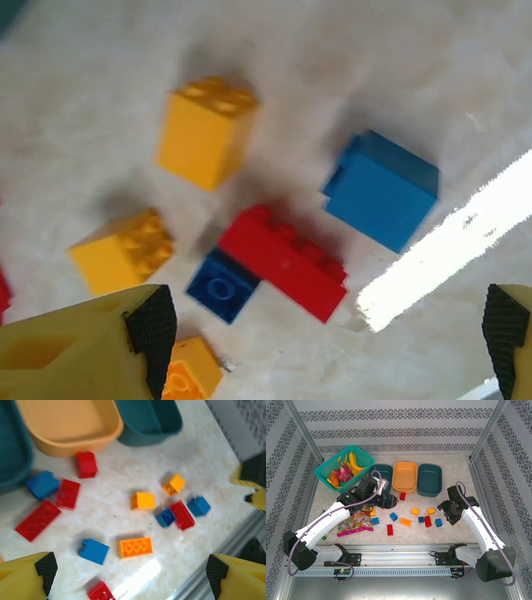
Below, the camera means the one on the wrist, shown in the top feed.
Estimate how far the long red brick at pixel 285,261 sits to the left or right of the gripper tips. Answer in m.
left: 0.020 m

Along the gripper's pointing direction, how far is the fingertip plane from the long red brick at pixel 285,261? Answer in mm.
86 mm

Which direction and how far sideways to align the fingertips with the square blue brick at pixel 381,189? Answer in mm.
right: 22 mm

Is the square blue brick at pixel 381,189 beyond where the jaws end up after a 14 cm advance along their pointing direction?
no

